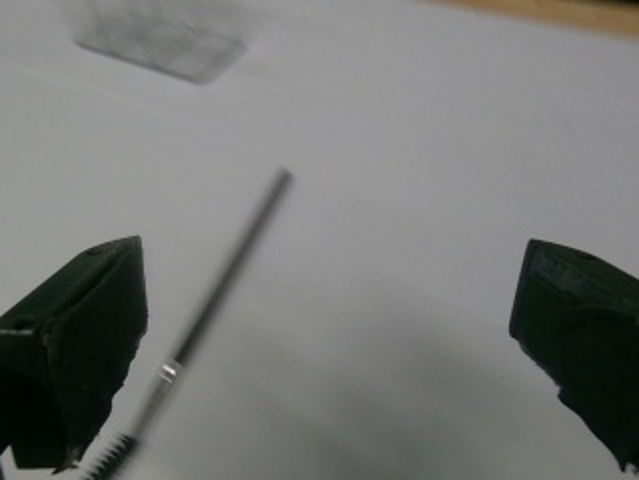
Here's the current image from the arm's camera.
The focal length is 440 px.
1. Which is further off, the surface at (410,31) or the surface at (178,305)?
the surface at (410,31)
2. which is nearer, the surface at (348,229) or the surface at (628,441)
the surface at (628,441)
3. Estimate the true distance between the surface at (548,423) and the surface at (348,229).
around 11.1 cm
4. Depth estimate for the surface at (102,295), please.
around 7.2 cm
5. Camera distance of the surface at (234,341)?
around 17.8 cm
